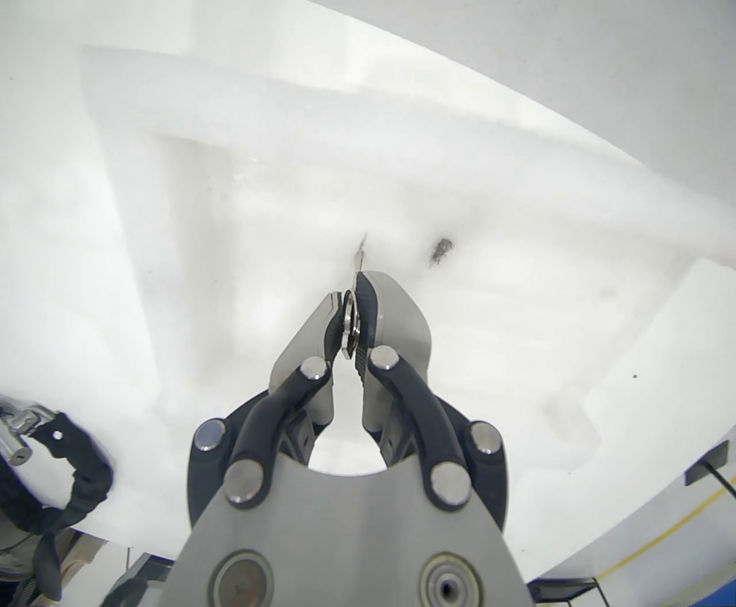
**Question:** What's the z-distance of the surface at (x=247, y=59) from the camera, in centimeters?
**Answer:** Roughly 11.6 centimeters

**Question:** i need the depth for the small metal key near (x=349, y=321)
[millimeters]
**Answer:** Roughly 108 millimeters

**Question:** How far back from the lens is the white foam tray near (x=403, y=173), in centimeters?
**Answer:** Roughly 13.0 centimeters

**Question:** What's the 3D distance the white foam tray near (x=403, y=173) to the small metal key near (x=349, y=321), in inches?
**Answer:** Roughly 3.0 inches

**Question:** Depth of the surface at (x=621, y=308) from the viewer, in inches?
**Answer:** Roughly 6.4 inches

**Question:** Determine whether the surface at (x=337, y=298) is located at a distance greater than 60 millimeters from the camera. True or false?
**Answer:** True

